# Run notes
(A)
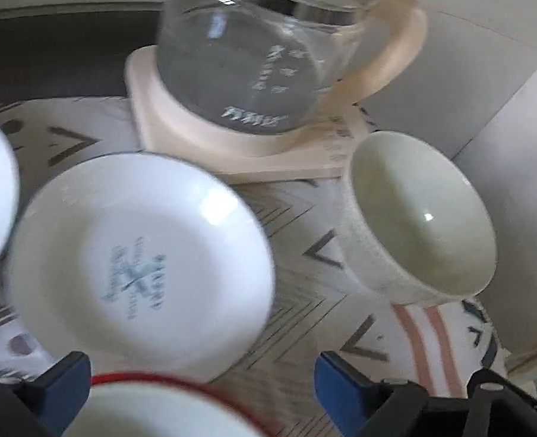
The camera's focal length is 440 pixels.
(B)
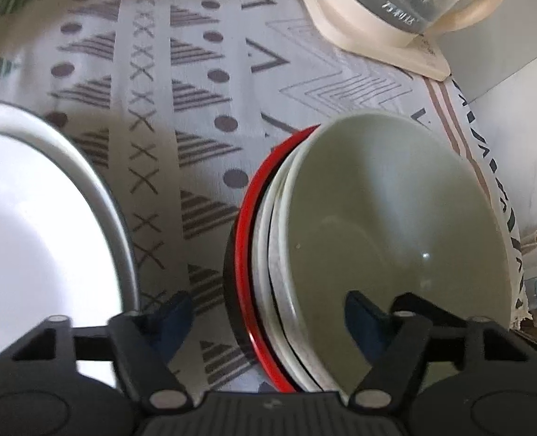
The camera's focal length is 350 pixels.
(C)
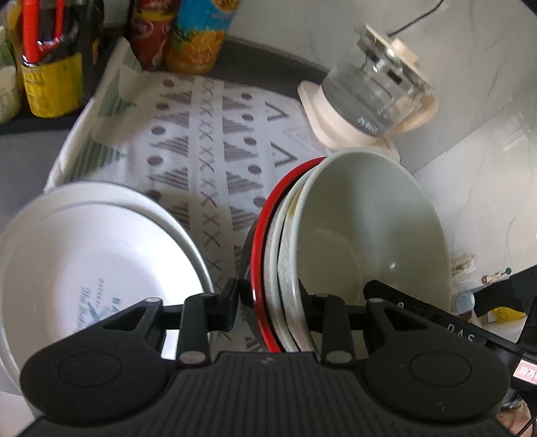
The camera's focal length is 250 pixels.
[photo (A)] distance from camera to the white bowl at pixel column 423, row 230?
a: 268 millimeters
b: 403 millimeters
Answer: b
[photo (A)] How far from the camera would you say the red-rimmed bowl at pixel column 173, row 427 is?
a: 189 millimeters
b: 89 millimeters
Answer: a
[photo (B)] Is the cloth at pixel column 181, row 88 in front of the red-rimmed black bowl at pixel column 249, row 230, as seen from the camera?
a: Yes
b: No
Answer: b
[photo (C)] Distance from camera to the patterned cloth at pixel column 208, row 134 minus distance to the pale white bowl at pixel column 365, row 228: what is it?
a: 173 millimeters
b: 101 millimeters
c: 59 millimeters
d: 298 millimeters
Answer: b
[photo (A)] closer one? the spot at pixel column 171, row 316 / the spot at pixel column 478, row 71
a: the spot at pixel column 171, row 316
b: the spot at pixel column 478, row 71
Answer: a
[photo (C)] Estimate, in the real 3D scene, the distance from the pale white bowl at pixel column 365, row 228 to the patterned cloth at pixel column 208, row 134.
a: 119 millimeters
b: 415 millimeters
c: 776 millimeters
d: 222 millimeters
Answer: d
